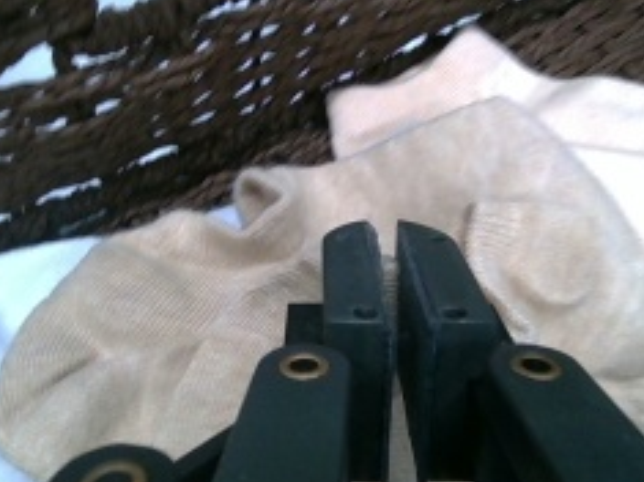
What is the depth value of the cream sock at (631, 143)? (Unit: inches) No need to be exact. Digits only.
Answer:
7
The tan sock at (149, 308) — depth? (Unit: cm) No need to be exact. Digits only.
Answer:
14
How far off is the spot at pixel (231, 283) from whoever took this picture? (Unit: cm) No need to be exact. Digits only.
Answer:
14
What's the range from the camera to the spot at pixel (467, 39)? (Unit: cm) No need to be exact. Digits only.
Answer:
20
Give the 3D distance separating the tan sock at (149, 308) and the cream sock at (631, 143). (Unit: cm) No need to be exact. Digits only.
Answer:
15
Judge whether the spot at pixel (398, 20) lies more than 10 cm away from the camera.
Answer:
yes
